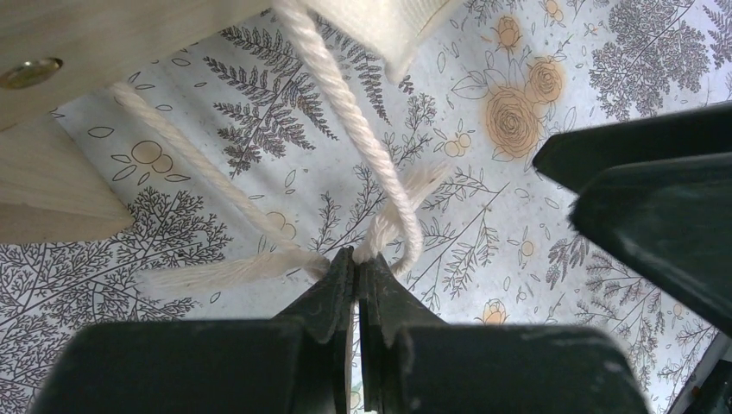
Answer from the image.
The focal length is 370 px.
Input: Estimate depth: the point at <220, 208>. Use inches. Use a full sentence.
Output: The point at <220, 208> has a depth from the camera of 6.4 inches.
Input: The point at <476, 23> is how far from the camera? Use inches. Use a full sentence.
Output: The point at <476, 23> lies at roughly 8.6 inches from the camera.
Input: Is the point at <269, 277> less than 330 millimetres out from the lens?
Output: yes
